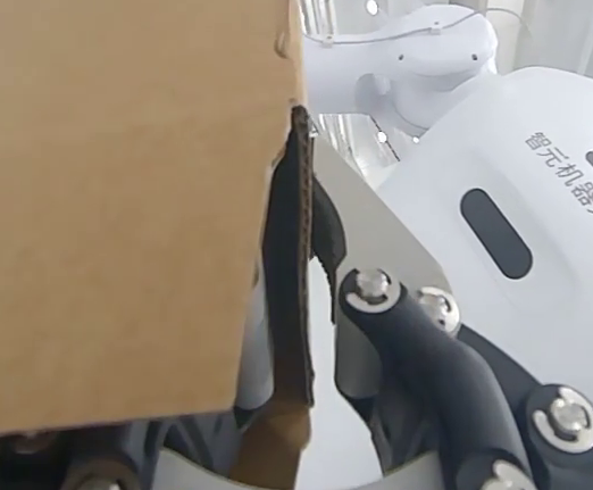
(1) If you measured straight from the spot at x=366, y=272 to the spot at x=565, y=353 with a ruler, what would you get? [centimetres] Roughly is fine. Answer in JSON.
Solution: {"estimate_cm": 27}
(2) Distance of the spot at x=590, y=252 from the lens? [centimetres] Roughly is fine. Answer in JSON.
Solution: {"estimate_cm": 32}
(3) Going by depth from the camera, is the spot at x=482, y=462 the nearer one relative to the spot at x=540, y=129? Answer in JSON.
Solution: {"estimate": true}
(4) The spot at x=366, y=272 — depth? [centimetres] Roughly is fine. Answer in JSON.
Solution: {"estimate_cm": 10}
